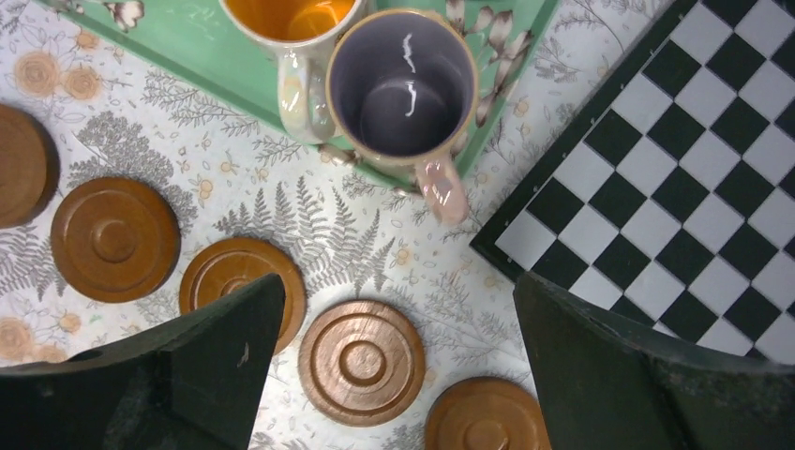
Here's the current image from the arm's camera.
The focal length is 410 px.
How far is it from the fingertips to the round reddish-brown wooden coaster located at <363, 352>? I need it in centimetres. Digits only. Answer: 22.0
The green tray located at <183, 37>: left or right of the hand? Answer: left
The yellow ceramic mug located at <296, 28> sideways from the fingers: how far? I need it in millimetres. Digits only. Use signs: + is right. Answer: -87
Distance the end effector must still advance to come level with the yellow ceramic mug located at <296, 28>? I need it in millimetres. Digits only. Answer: 264
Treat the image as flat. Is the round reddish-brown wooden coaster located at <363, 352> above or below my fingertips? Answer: below
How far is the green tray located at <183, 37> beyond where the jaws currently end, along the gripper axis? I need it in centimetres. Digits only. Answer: 26.6
